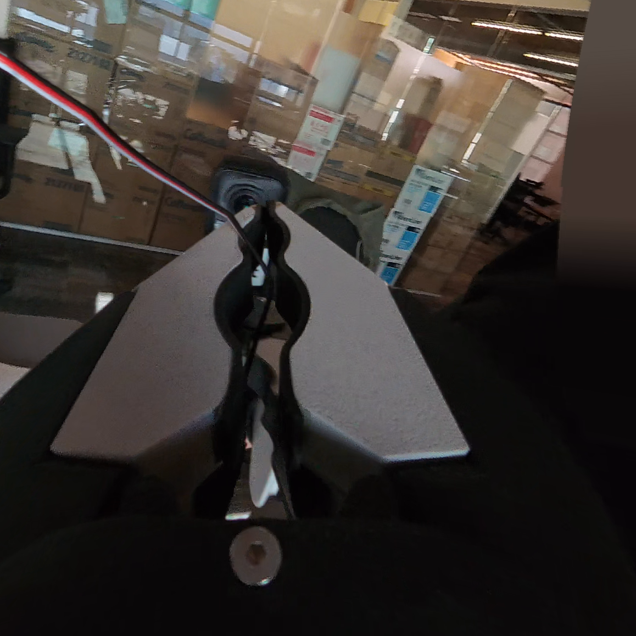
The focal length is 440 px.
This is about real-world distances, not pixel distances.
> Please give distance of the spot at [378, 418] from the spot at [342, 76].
2.85 m
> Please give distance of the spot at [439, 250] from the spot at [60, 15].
3.10 m
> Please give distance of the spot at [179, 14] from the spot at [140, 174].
0.87 m
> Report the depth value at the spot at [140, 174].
2.34 m
